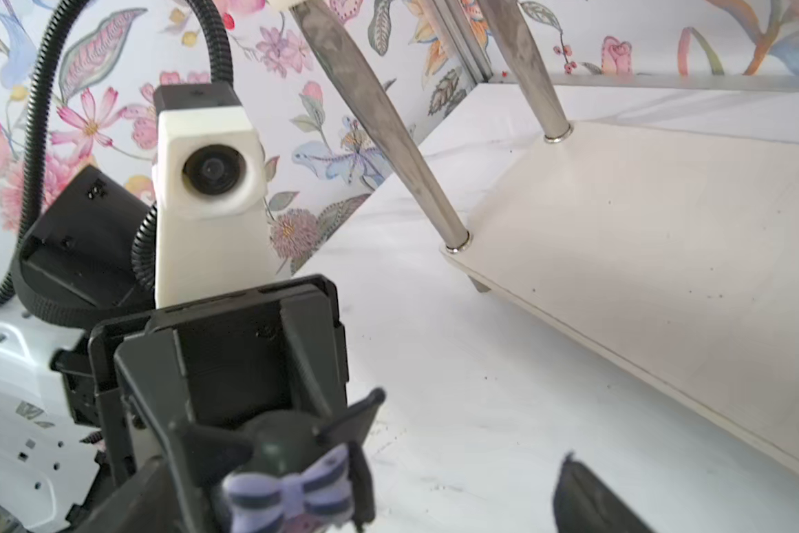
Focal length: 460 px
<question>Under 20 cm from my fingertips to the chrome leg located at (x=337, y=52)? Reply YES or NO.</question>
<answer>NO.</answer>
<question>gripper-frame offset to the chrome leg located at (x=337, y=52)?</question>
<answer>1.3 cm to the left, then 3.3 cm up, then 32.7 cm forward.</answer>
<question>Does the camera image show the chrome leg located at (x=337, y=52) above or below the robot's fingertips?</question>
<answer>Above.</answer>
